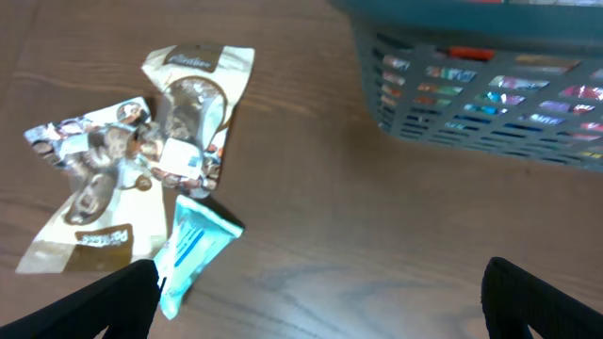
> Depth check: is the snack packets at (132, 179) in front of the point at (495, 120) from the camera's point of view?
No.
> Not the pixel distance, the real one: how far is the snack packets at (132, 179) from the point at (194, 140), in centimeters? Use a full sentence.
The snack packets at (132, 179) and the point at (194, 140) sit about 11 cm from each other.
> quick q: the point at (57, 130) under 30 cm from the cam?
No.
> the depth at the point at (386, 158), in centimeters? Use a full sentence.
Seen from the camera, the point at (386, 158) lies at a depth of 38 cm.
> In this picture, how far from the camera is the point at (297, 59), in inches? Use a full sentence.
From where the picture was taken, the point at (297, 59) is about 17 in away.
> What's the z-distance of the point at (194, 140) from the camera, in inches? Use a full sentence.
The camera sees the point at (194, 140) at a depth of 16 in.
